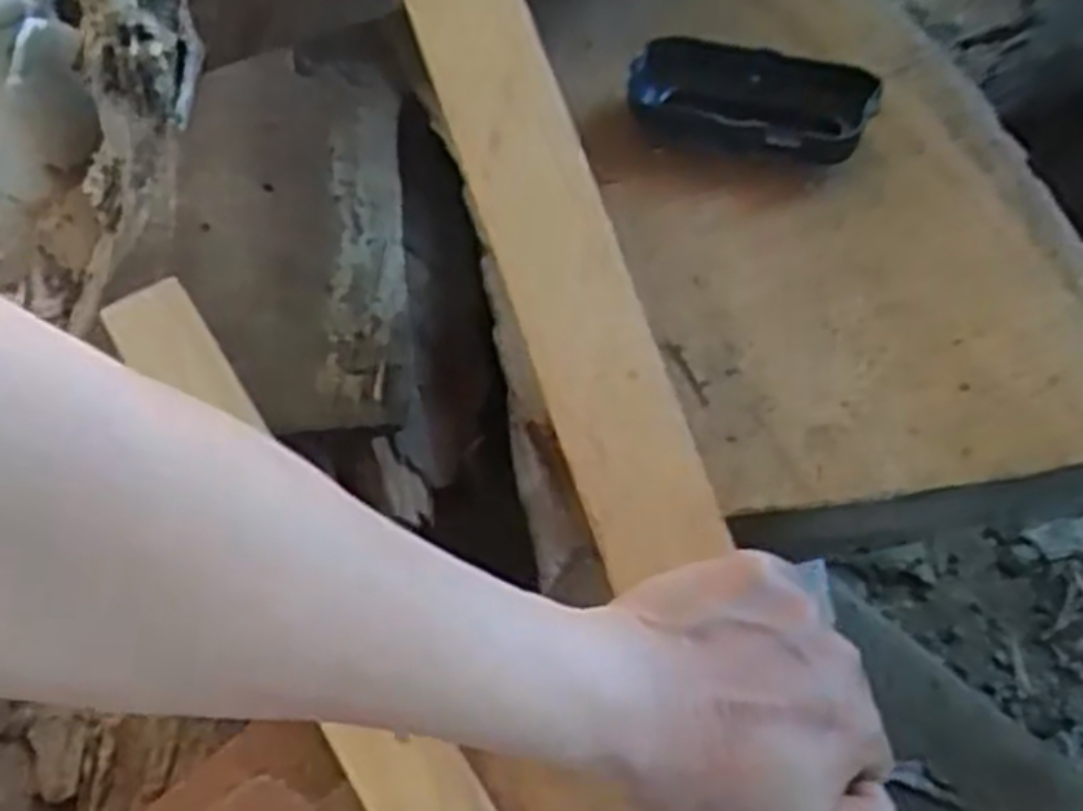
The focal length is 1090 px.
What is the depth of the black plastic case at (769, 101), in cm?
51.2
